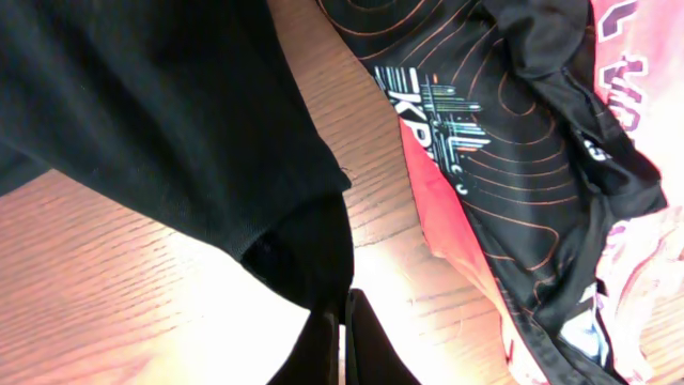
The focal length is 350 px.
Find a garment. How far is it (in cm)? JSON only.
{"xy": [530, 172], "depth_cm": 18.6}
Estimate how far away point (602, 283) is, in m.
0.235
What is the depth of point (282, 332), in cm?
25.0
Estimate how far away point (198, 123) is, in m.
0.158
